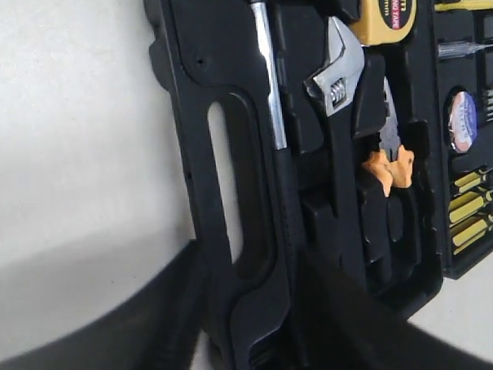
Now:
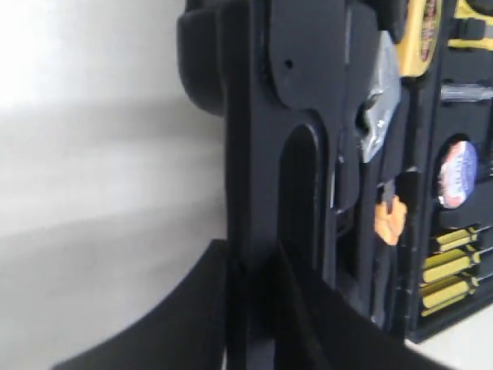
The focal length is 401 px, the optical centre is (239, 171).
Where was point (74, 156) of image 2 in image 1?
[119, 187]
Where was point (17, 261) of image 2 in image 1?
[81, 294]
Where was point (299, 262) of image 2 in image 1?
on the gripper
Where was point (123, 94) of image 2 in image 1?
[154, 123]
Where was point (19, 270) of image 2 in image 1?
[84, 303]
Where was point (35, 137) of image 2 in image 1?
[83, 175]
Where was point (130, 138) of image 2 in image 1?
[165, 163]
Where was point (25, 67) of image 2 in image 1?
[66, 112]
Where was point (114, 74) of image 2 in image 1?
[144, 106]
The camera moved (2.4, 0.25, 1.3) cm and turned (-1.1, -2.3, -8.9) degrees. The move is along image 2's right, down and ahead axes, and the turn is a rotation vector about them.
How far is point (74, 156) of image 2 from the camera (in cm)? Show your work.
Same point in image 1: (119, 187)
Lens distortion: small
Without the rotation = (119, 187) rotated by (1.1, 2.3, 8.9) degrees = (136, 162)
Disparity in x = 136 - 74 = 62 px
Pixels from centre = 136 - 239 = -103 px
Depth = (focal length · move right - pixels from centre · move ahead) / disparity = (401 · 2.4 - (-103) · 1.3) / 62 = (962.4 - (-133.9)) / 62 = 1096.3 / 62 = 17.7 cm
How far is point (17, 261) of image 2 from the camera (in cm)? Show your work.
Same point in image 1: (81, 294)
Lens distortion: small
Without the rotation = (81, 294) rotated by (1.1, 2.3, 8.9) degrees = (84, 260)
Disparity in x = 84 - 17 = 67 px
Pixels from centre = 84 - 239 = -155 px
Depth = (focal length · move right - pixels from centre · move ahead) / disparity = (401 · 2.4 - (-155) · 1.3) / 67 = (962.4 - (-201.5)) / 67 = 1163.9 / 67 = 17.4 cm
